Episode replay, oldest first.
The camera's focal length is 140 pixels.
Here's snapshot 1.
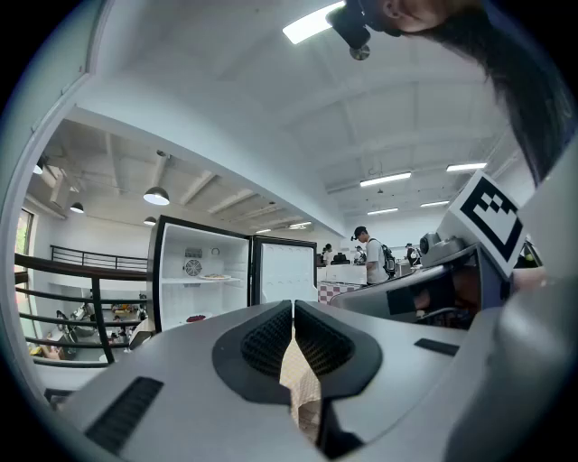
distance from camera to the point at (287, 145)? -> 8.8 feet
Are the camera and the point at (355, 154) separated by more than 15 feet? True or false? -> false
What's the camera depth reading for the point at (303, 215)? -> 10.9 feet
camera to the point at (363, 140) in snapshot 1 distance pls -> 8.2 feet
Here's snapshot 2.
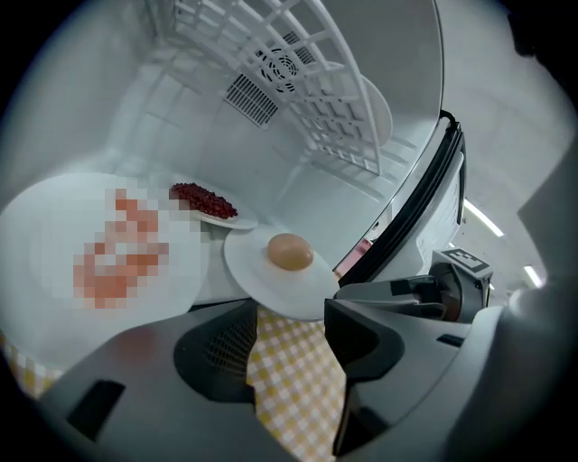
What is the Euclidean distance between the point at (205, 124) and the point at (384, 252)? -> 1.1 feet
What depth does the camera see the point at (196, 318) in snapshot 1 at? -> 1.6 feet
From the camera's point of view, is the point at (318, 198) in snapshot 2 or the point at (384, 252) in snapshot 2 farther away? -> the point at (318, 198) in snapshot 2
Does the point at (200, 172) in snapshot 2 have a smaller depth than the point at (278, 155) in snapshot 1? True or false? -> true
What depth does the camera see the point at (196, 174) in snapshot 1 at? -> 10.9 feet
